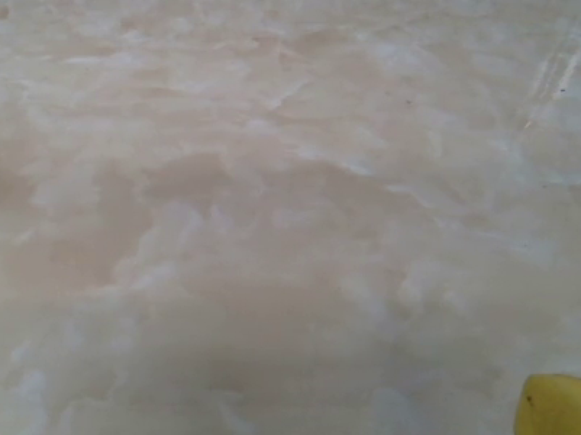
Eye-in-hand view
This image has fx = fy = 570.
> Does pixel (512, 405) lie farther from the camera than pixel (209, 209)? Return a boolean.
False
> Not the pixel distance, the real one: how far is pixel (435, 406) from pixel (496, 231)? Measure in m. Answer in a sentence.
The 3D distance between pixel (435, 406) and pixel (496, 231) comes to 0.082 m.
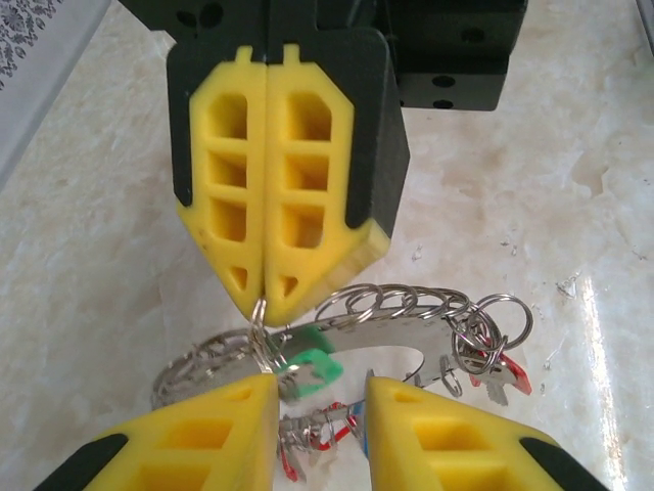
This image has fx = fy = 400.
> Does pixel (541, 300) lie farther from the camera than pixel (253, 265)? Return a boolean.
True
> Not the pixel distance, the real one: how far is pixel (541, 300) from pixel (314, 261)? Measure in m. Answer in a sentence.
The 3D distance between pixel (541, 300) and pixel (314, 261) comes to 0.272 m.
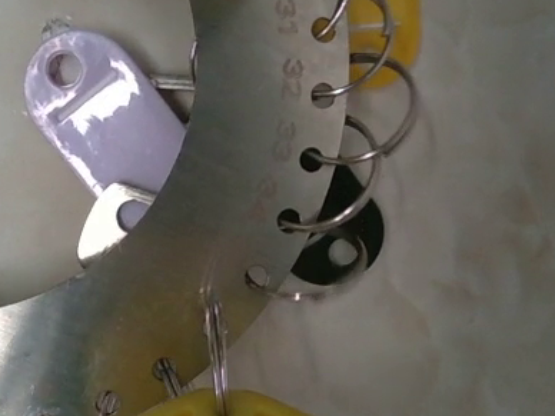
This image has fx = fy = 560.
> Does pixel (321, 193) lie farther from the camera than pixel (478, 163)? Return a boolean.
False
> Not the pixel distance, the real one: how far is pixel (242, 246) from pixel (135, 142)? Measure in m. Answer in a sentence.
The 3D distance between pixel (242, 246) and pixel (135, 142) comes to 0.029 m.
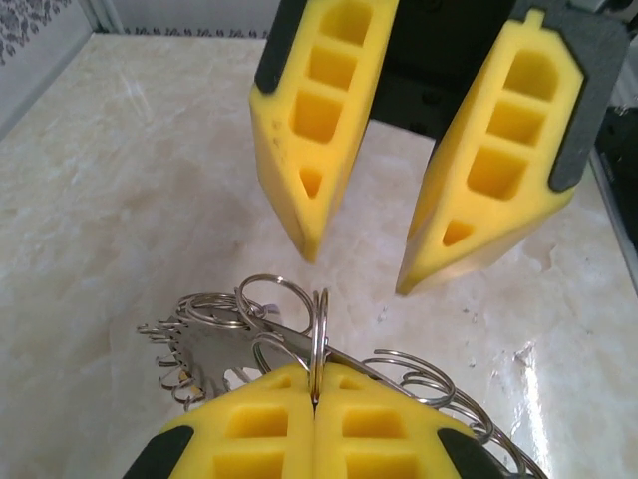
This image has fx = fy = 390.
> Does pixel (355, 461) lie farther from the camera than pixel (85, 57)? Return a boolean.
False
> Not the pixel distance, the real one: how far is pixel (134, 149) from pixel (85, 57)? Measure in m. Answer in a sentence.
The 3D distance between pixel (134, 149) and pixel (85, 57) comes to 0.255 m.
